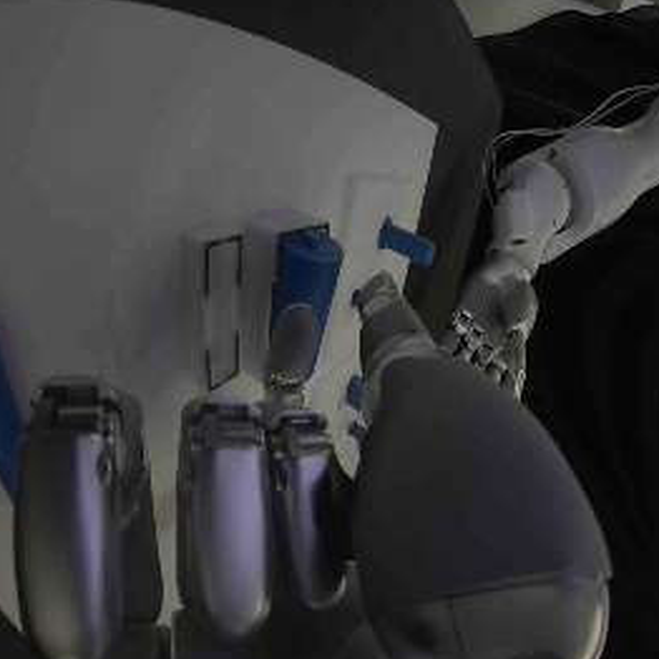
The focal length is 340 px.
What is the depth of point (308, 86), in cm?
13.8
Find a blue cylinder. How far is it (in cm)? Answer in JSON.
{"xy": [308, 262], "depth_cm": 13.6}
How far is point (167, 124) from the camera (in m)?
0.091
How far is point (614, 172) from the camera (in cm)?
34.3
